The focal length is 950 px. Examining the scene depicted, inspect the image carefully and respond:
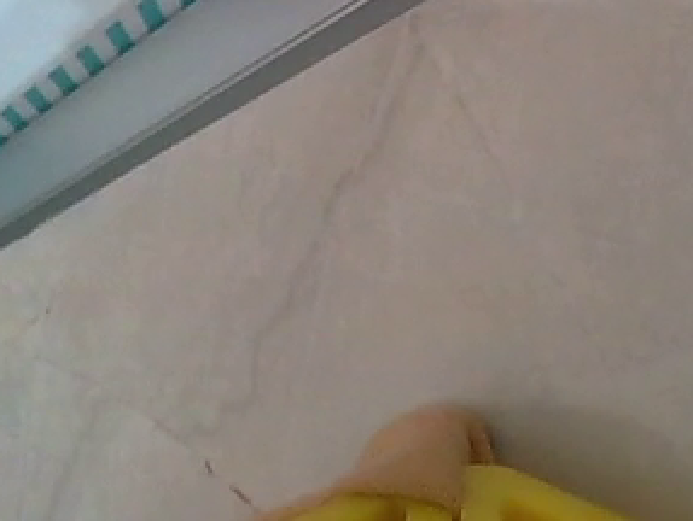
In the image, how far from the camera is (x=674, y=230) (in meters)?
0.089

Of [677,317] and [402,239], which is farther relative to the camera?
[402,239]

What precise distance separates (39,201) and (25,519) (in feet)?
0.214

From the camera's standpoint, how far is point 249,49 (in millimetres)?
152

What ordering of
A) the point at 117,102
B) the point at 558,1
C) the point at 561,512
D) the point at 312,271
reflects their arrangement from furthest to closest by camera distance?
the point at 117,102, the point at 312,271, the point at 558,1, the point at 561,512

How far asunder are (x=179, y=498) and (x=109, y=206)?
0.175 feet

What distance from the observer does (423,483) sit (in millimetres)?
87

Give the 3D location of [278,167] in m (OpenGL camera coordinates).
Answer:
(-0.009, 0.013, -0.136)

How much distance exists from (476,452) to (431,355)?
0.045ft

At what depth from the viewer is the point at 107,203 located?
0.173m

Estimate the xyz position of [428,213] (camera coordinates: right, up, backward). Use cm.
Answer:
(1.0, 0.6, -11.4)

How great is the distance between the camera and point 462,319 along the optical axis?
0.358ft

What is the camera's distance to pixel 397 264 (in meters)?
0.117

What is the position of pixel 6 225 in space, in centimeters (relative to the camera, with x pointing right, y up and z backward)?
(-7.7, 0.8, -22.3)

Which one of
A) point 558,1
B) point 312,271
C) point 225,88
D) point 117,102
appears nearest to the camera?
point 558,1

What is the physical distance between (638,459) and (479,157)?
3.8 centimetres

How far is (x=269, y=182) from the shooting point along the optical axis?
138 mm

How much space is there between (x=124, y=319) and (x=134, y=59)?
5.5 cm

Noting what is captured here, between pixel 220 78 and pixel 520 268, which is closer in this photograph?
pixel 520 268

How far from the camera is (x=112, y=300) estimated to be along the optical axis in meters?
0.168

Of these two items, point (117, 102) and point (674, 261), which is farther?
point (117, 102)

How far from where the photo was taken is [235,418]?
140 millimetres
